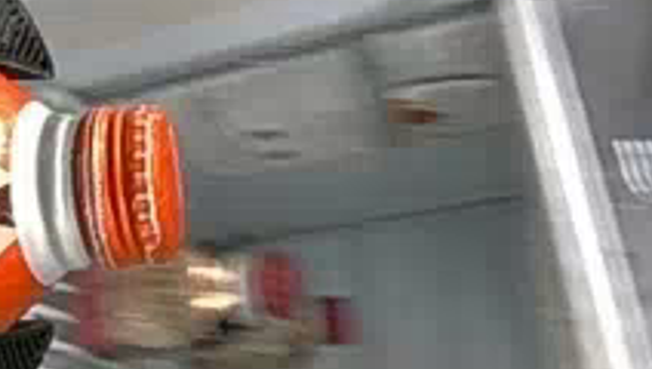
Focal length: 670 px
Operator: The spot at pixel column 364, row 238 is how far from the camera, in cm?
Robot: 67.9 centimeters
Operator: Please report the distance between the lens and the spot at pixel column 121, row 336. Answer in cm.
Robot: 36.9 centimeters
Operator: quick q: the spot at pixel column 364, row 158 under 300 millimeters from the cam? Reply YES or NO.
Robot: NO
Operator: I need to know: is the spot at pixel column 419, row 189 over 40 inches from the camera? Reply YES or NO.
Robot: NO
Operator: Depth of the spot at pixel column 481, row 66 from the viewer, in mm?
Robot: 441 millimeters
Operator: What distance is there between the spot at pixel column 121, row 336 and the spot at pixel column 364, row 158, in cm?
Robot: 25.3 centimeters
